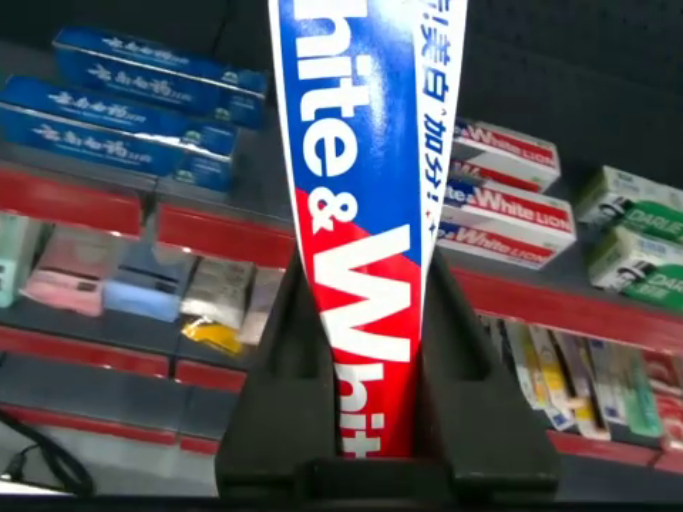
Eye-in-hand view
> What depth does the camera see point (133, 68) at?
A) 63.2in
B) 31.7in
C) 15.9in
C
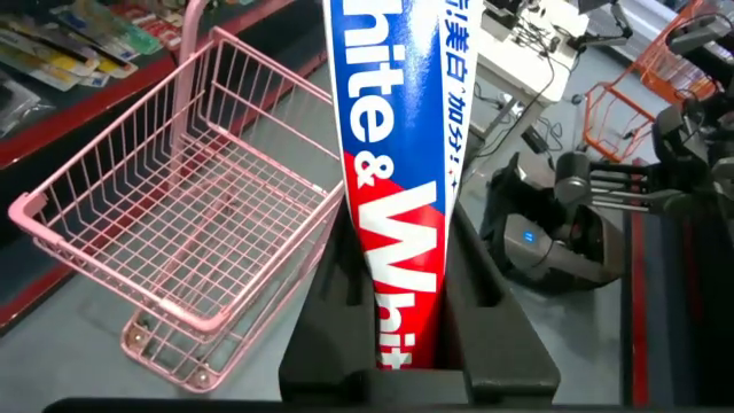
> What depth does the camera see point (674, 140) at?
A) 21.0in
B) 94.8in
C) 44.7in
C
